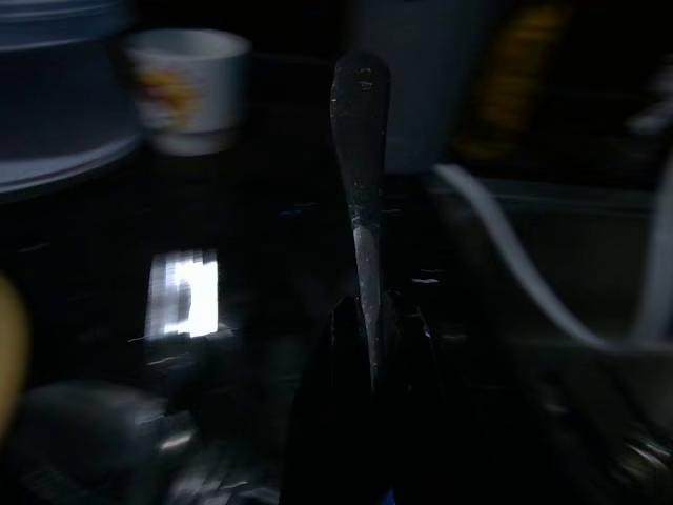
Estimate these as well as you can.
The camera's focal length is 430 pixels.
The distance from the metal utensil handle @ <360, 158> to the point at <363, 319> is 4.6 cm.
The depth of the metal utensil handle @ <360, 158> is 11.4 cm.
The picture puts the point at <172, 145> at a depth of 36.1 cm.
Comparing the point at <398, 339> with the point at <257, 348>, the object at greater depth is the point at <257, 348>.
For the point at <62, 169> versus the point at <18, 400>, closer to the camera is the point at <18, 400>.
